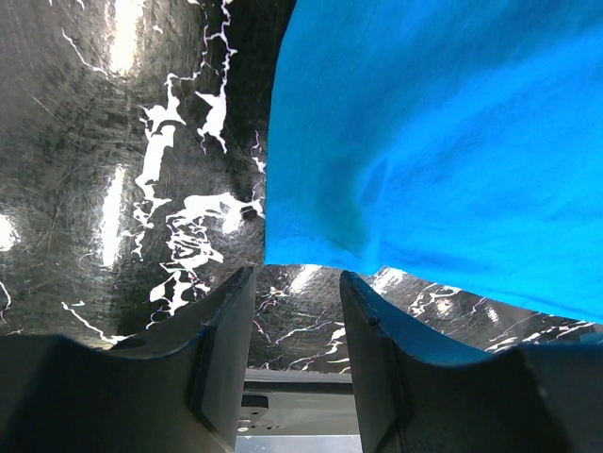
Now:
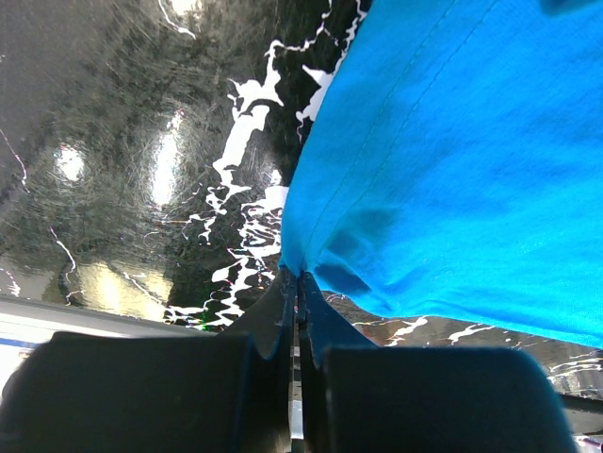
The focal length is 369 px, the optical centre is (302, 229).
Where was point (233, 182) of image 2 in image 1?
[155, 196]
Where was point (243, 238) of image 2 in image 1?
[172, 250]
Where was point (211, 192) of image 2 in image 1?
[137, 207]
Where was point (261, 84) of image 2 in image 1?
[165, 108]
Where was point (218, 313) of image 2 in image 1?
hidden
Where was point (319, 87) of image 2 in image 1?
[211, 107]
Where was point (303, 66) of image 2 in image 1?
[196, 92]
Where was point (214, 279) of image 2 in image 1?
[152, 299]
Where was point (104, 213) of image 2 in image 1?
[38, 239]
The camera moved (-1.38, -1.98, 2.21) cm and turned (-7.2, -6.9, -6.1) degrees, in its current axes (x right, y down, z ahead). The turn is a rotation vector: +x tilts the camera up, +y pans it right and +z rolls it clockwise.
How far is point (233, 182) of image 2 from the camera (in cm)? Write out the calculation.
Match in image 1: (155, 196)
Lens distortion: small
With the camera's turn undone = (155, 196) rotated by (7.2, 6.9, 6.1) degrees = (208, 138)
Parallax in y = 138 - 182 = -44 px
Pixels from centre = 138 - 229 = -91 px
Depth = (focal length * move down - pixels from centre * move ahead) / parallax = (369 * (-1.98) - (-91) * 2.21) / (-44) = (-730.62 - (-201.11)) / (-44) = -529.51 / (-44) = 12.0 cm
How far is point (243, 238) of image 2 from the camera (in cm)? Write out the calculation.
Match in image 1: (172, 250)
Lens distortion: small
With the camera's turn undone = (172, 250) rotated by (7.2, 6.9, 6.1) degrees = (221, 192)
Parallax in y = 192 - 238 = -46 px
Pixels from centre = 192 - 229 = -37 px
Depth = (focal length * move down - pixels from centre * move ahead) / parallax = (369 * (-1.98) - (-37) * 2.21) / (-46) = (-730.62 - (-81.77)) / (-46) = -648.85 / (-46) = 14.1 cm
